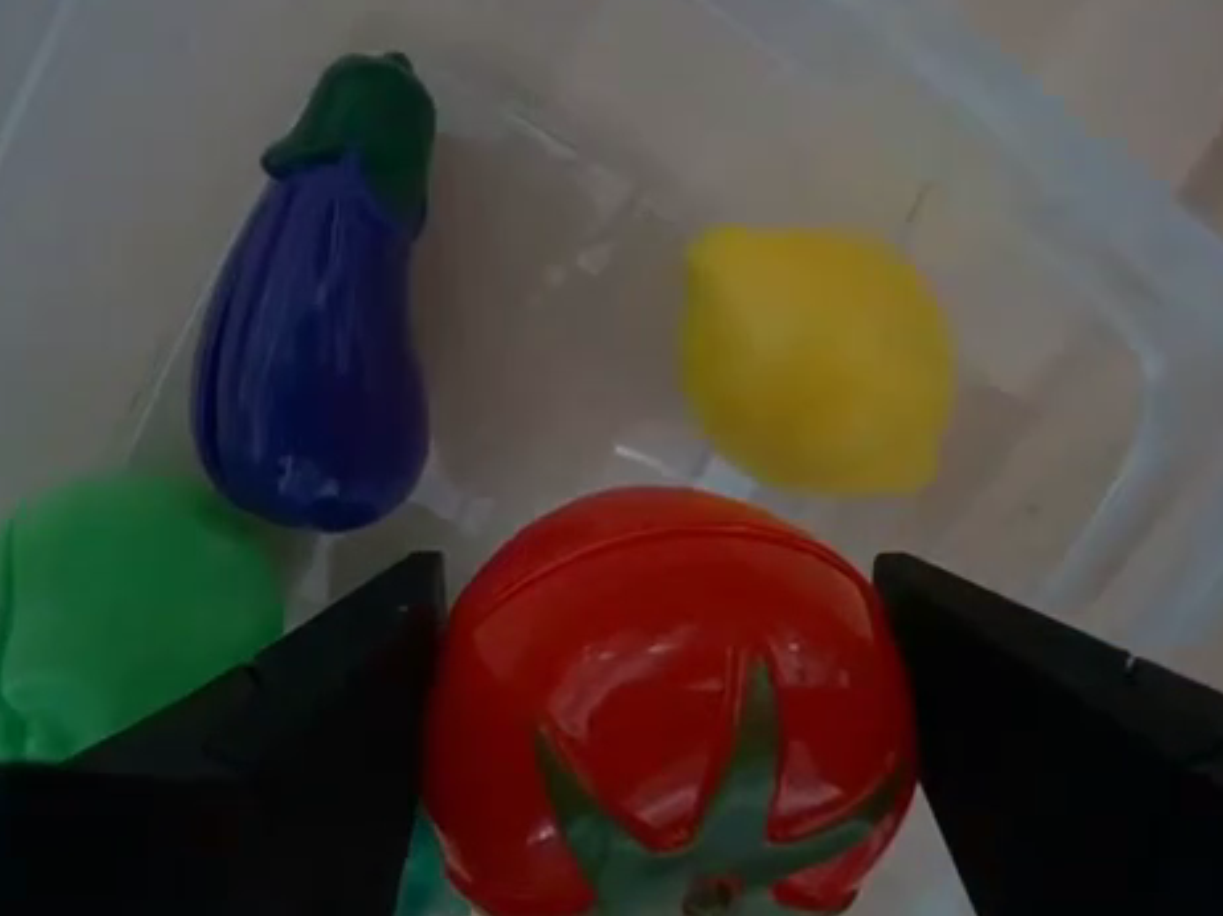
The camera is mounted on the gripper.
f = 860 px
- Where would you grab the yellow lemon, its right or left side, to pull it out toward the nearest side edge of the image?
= right
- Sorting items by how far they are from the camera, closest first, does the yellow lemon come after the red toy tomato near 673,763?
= yes
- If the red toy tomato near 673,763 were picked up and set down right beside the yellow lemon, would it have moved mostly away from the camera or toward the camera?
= away from the camera
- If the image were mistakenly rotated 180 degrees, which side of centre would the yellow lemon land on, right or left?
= left
